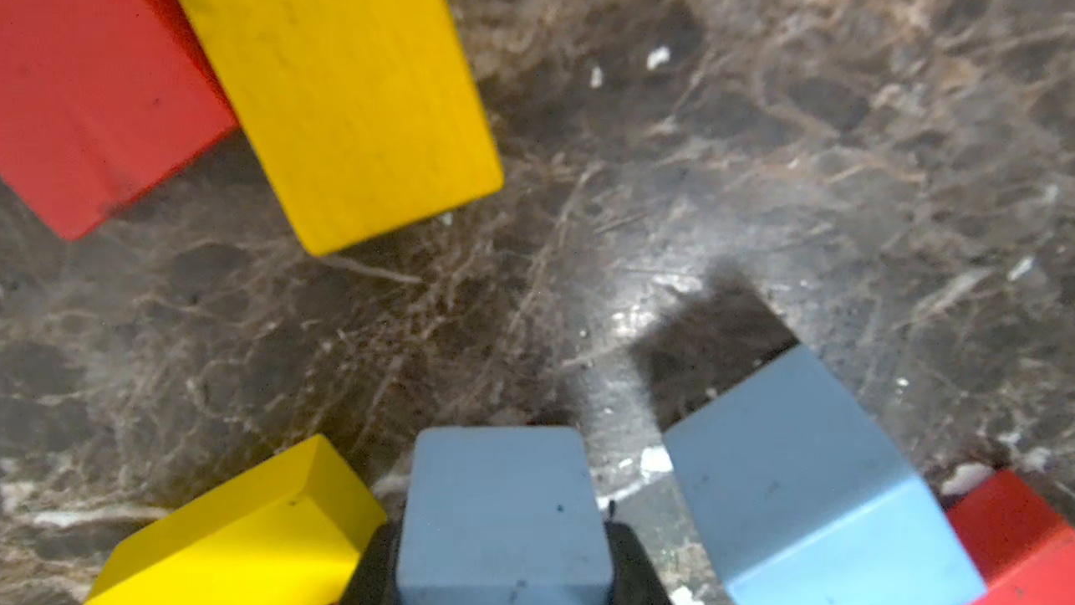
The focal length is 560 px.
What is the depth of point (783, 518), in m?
0.079
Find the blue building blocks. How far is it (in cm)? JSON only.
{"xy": [500, 492], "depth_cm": 8.9}
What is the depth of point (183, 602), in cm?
9.9
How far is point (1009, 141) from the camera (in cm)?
8.8
